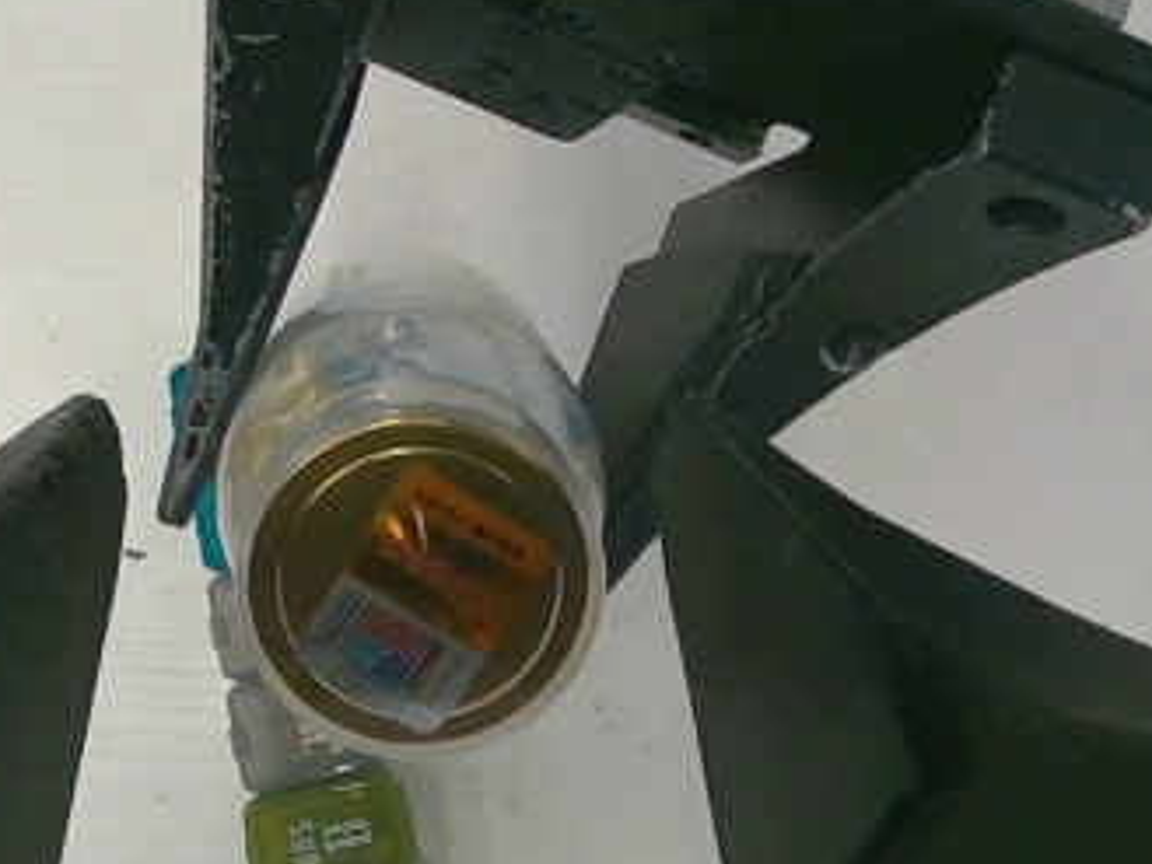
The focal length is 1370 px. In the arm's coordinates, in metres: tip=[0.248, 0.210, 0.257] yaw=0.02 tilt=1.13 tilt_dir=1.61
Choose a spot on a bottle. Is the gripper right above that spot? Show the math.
Bottle: pixel (411, 466)
Going straight down, the gripper lands at: (391, 430)
Gap right in the picture ~ 0.003 m
Gap up in the picture ~ -0.005 m
Picture right, in the arm's axes = (cos(yaw), sin(yaw)) = (cos(0.02), sin(0.02)) = (1.000, 0.020)
Picture up, in the arm's axes = (-sin(yaw), cos(yaw)) = (-0.020, 1.000)
Move = gap right * picture right + gap up * picture up = 0.003 * (1.000, 0.020) + (-0.005) * (-0.020, 1.000) = (0.003, -0.005) m
Goal = tip + move = (0.248, 0.210) + (0.003, -0.005) = (0.251, 0.205) m
Distance to move = sqrt(0.003**2 + (-0.005)**2) = 0.006 m
Lined up (within 0.02 m)? 0.006 < 0.02, so yes
